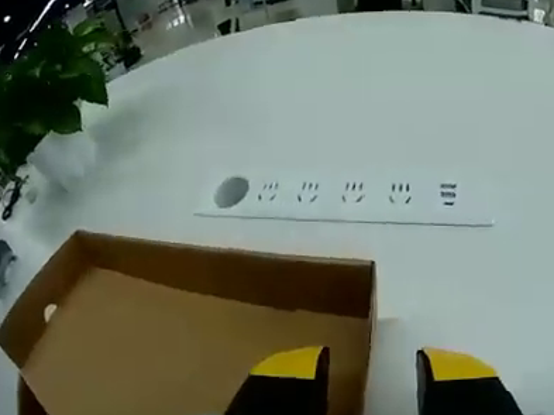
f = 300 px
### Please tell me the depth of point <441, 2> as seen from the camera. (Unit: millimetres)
That's 1873 mm.

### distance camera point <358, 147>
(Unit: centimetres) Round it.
30 cm.

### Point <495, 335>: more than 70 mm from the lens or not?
yes

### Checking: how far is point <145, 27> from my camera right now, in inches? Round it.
The camera is 204 in from point <145, 27>.

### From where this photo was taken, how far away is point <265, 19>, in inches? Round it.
134 in, roughly.

